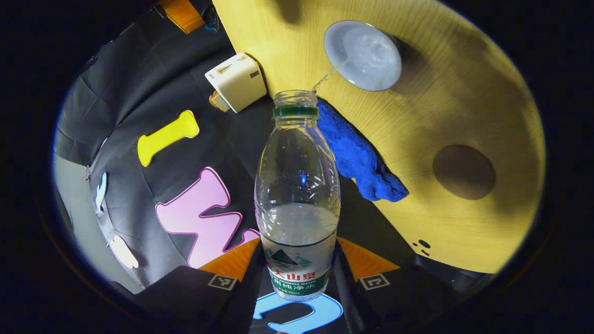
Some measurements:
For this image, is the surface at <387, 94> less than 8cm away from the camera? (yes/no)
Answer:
No.
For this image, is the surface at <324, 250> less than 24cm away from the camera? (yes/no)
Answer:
Yes.
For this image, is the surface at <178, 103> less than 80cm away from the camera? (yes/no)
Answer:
Yes.
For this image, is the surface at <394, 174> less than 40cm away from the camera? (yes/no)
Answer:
Yes.
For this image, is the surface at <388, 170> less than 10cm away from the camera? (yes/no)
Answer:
No.
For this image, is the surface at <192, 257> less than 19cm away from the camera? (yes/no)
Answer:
No.
